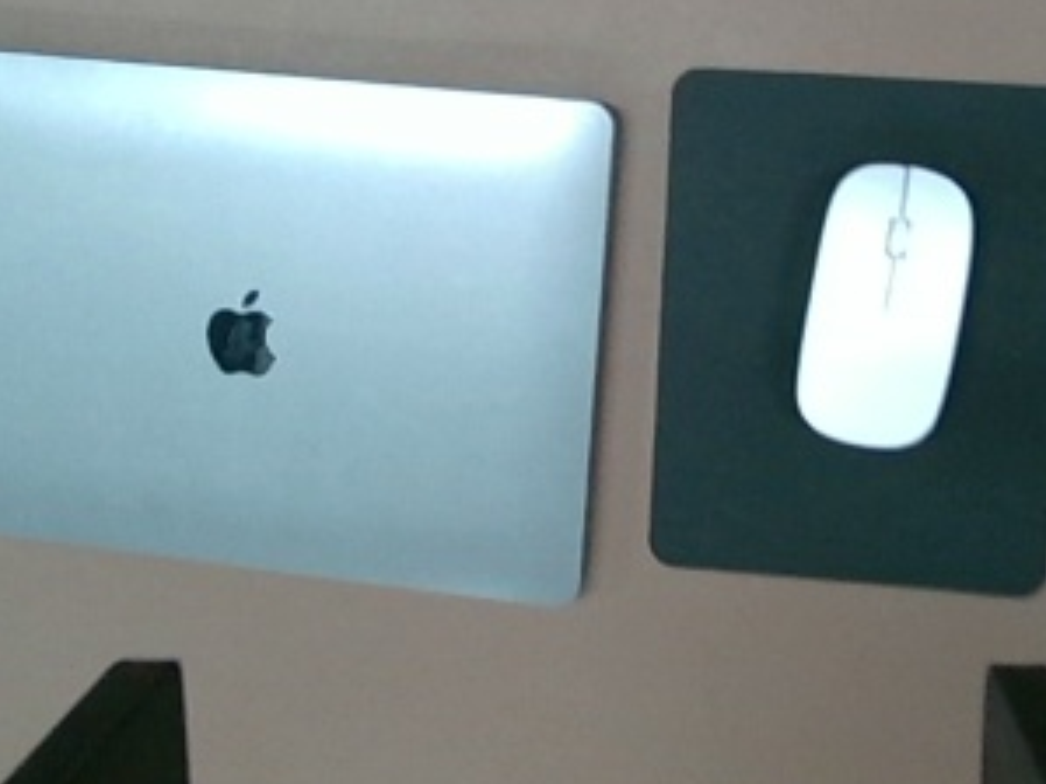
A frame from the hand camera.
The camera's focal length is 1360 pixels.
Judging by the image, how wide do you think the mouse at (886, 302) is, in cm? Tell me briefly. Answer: The true width of the mouse at (886, 302) is 6.0 cm.
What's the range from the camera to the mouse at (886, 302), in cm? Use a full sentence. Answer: From the viewpoint of this photo, the mouse at (886, 302) is 53.3 cm away.
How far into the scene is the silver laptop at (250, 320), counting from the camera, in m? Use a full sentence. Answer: The camera sees the silver laptop at (250, 320) at a depth of 0.570 m.
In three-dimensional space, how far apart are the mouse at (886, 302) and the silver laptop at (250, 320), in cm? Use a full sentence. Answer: The real-world distance between the mouse at (886, 302) and the silver laptop at (250, 320) is approximately 26.5 cm.
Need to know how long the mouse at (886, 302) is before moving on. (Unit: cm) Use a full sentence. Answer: The real-world length of the mouse at (886, 302) comes to approximately 11.5 cm.
